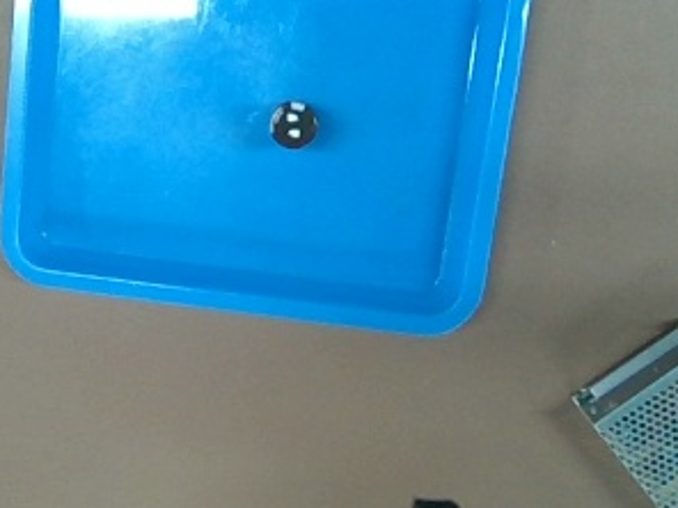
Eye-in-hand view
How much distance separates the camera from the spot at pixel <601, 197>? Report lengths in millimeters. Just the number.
639
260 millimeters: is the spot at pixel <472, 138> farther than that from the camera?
Yes.
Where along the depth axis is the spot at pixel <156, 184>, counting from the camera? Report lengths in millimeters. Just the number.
615
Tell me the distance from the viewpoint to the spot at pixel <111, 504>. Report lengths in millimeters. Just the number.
664
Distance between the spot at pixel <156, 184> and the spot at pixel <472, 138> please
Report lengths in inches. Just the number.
8.6
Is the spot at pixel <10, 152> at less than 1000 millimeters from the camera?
Yes.
